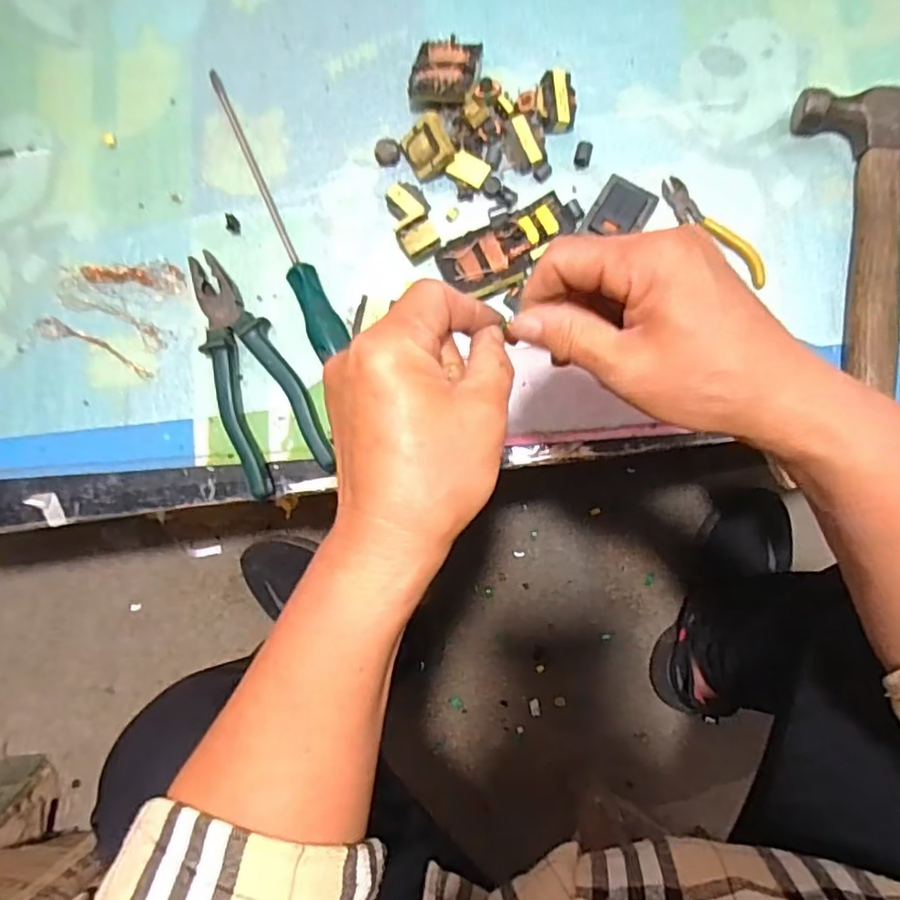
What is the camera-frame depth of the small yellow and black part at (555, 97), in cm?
47.5
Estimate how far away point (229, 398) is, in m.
0.474
